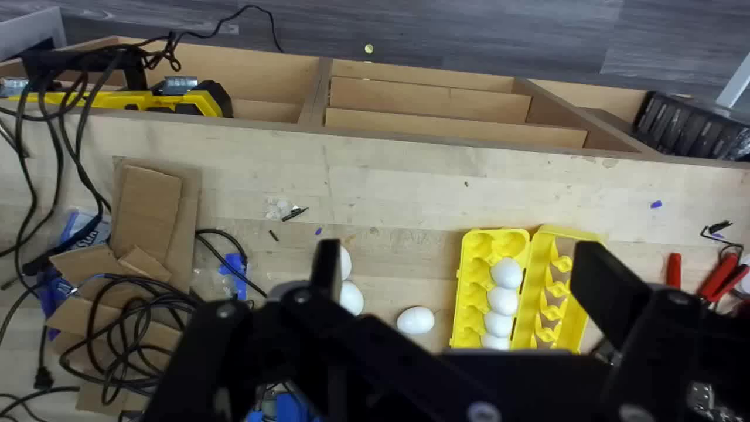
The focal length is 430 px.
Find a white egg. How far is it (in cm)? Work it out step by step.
Position in the image: (415, 323)
Edges: (396, 320), (434, 320)
Span in the image = 434 - 396 = 38 px
Physical span ~ 6.1 cm
Depth = focal length * physical span / span in the image = 430 * 6.1 / 38 = 69.0 cm
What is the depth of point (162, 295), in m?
0.633
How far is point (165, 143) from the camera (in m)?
0.567
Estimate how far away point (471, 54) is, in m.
1.423
